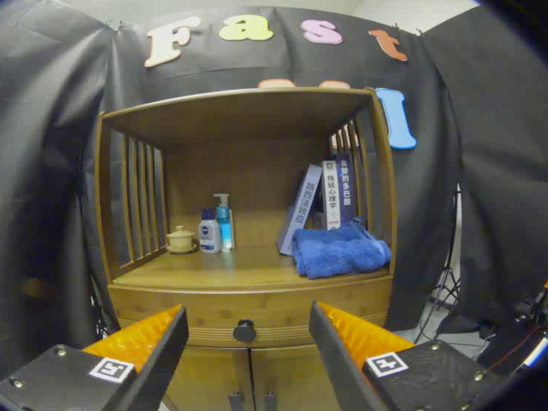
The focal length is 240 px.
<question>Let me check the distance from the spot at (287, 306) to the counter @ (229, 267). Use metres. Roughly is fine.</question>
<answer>0.18 m</answer>
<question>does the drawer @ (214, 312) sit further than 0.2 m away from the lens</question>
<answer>yes</answer>
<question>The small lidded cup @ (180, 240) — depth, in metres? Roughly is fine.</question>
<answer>0.62 m</answer>
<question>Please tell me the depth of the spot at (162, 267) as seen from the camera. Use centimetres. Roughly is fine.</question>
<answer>49 cm</answer>
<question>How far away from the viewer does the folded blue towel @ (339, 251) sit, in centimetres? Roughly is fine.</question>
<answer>39 cm</answer>
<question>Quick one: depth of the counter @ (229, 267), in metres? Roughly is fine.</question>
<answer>0.50 m</answer>
